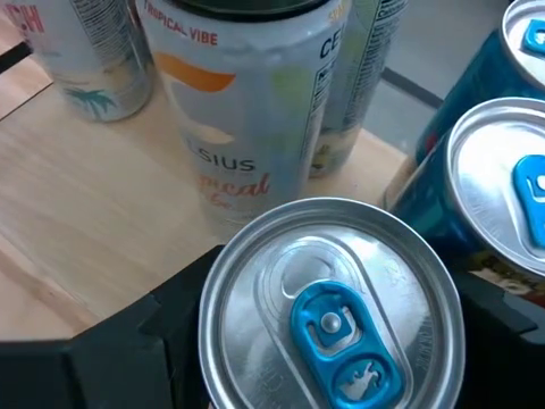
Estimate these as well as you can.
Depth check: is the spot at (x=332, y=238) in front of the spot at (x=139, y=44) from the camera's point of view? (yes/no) Yes
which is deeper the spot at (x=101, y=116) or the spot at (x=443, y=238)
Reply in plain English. Comparing how far the spot at (x=101, y=116) and the spot at (x=443, y=238) are from the camera, the farther is the spot at (x=101, y=116).
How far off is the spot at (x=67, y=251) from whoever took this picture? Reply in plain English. The distance from the camera to the spot at (x=67, y=251) is 21.3 centimeters.
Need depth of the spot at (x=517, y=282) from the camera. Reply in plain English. Measured from the camera, the spot at (x=517, y=282) is 8.5 centimeters away.
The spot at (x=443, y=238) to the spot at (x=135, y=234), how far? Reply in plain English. A string stretched from the spot at (x=443, y=238) to the spot at (x=135, y=234) would measure 17.5 centimeters.
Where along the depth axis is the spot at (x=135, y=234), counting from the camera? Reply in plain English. Measured from the camera, the spot at (x=135, y=234) is 21.8 centimeters away.
